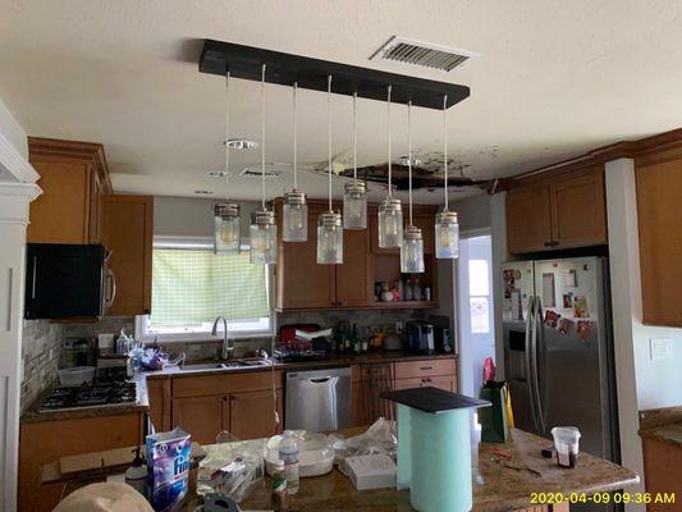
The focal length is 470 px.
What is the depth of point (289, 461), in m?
1.609
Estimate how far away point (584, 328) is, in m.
2.936
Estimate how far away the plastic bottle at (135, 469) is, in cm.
151.2
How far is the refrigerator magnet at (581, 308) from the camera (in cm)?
297.3
